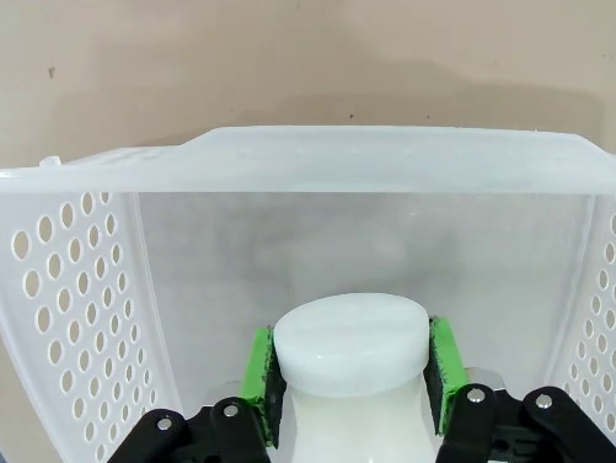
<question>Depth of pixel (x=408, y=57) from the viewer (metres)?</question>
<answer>0.139 m</answer>
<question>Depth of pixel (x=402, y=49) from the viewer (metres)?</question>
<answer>0.138 m</answer>
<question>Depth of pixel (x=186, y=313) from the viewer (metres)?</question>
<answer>0.179 m</answer>
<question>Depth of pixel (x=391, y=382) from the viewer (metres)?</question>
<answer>0.126 m</answer>
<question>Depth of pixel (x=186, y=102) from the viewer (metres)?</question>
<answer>0.150 m</answer>
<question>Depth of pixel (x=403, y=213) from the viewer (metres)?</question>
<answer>0.158 m</answer>
